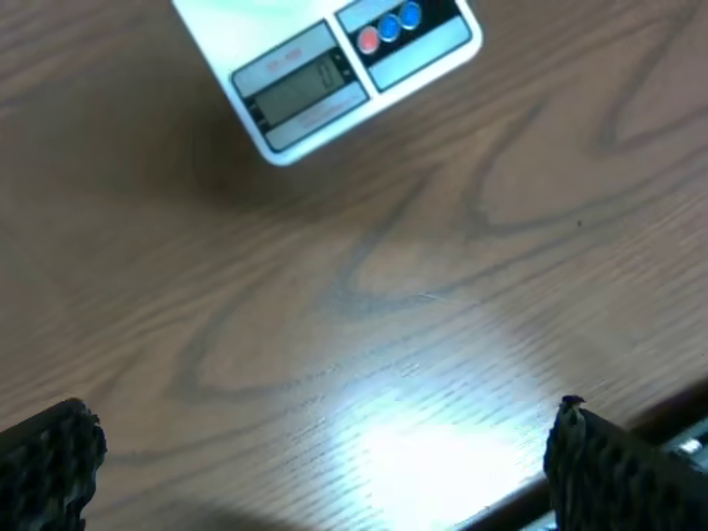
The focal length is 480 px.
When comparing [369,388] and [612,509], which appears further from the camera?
[369,388]

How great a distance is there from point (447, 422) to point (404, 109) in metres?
0.20

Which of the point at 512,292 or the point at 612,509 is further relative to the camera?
the point at 512,292

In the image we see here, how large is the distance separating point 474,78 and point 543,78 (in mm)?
43

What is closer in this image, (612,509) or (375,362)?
(612,509)

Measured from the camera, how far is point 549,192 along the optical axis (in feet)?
1.00

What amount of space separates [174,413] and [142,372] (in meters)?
0.03

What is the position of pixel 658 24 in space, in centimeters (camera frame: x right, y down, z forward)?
(19.1, -15.2, 30.9)

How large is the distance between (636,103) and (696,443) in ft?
0.67

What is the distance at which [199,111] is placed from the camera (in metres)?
0.30

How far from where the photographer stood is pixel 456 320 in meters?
0.30

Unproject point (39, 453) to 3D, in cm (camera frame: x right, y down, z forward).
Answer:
(-5.1, 3.0, 7.4)

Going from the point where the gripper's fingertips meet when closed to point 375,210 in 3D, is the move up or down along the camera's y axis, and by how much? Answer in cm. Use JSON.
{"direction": "up", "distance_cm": 6.8}

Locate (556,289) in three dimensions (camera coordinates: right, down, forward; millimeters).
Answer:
(125, 15, 302)

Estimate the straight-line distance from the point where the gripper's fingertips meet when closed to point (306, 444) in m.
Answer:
0.22

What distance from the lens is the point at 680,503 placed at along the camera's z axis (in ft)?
0.21

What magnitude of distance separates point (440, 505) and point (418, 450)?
0.04 meters

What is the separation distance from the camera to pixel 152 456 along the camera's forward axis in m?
0.29

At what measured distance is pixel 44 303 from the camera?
29.6 centimetres

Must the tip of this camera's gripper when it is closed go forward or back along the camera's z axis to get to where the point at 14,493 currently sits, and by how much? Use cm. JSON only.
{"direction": "back", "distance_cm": 2.7}

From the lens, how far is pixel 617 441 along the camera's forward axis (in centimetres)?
7.9

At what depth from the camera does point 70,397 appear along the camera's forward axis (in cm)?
29.4

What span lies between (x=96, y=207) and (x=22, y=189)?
2.02 inches

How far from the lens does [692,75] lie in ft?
1.01

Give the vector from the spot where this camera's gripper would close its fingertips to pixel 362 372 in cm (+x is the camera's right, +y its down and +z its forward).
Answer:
(1.1, 3.3, 20.3)
